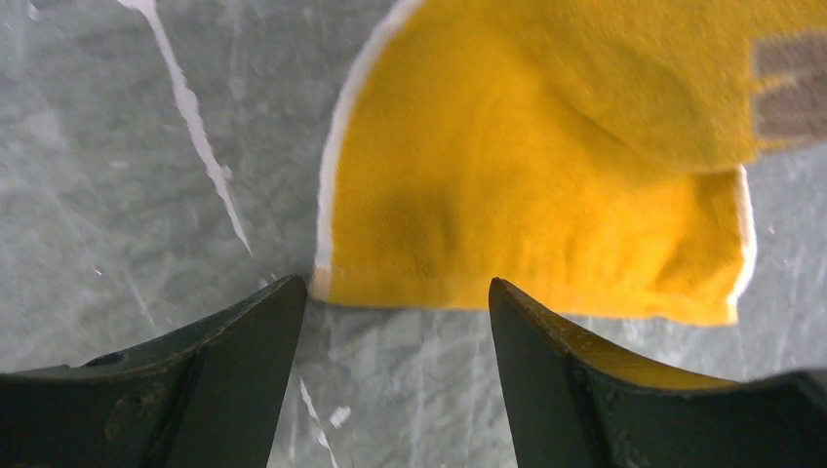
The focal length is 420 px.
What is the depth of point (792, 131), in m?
0.127
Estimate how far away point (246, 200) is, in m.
0.144
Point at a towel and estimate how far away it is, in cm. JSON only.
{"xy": [552, 126], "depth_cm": 19.6}
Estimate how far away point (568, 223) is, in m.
0.209
